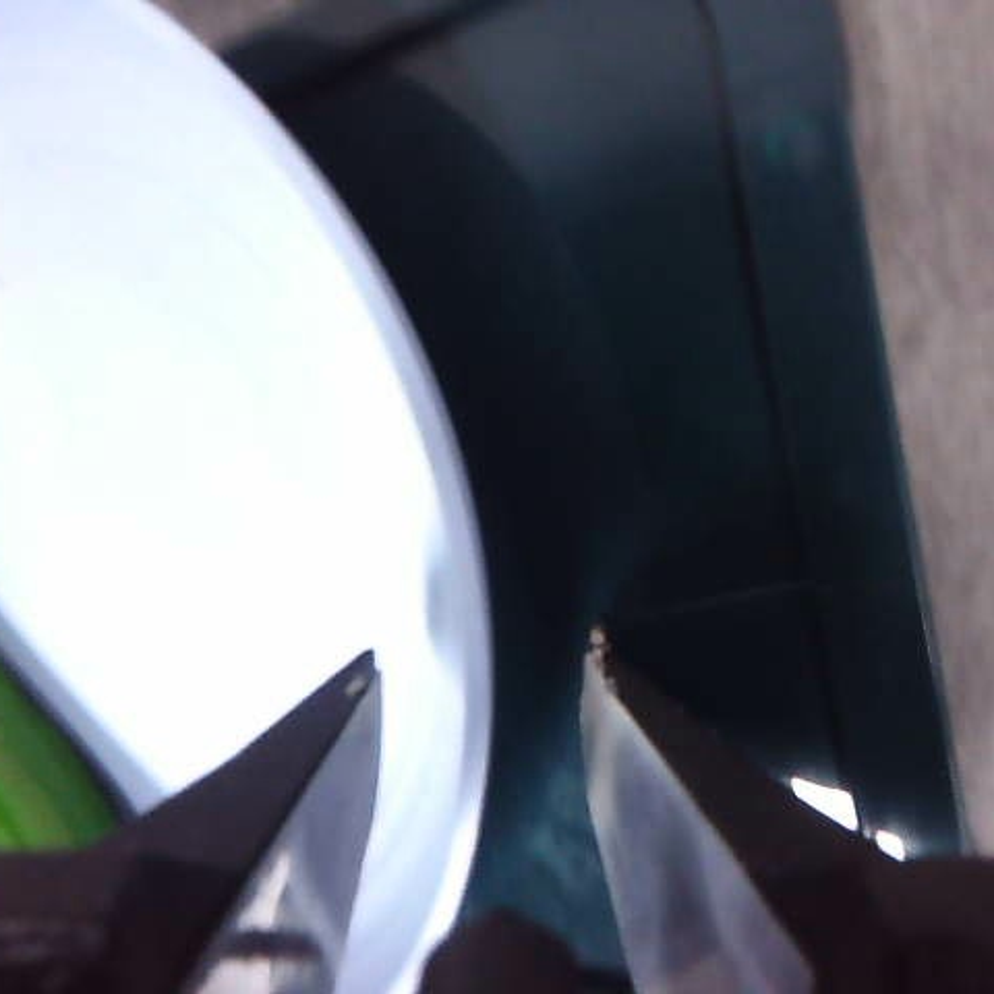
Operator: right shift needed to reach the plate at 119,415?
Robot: No.
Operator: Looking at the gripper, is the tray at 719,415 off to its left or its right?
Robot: Right.
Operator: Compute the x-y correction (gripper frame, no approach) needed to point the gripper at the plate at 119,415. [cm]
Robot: Left by 6.8 cm, up by 2.3 cm.
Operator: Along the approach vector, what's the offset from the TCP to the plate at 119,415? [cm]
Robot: 5.3 cm.
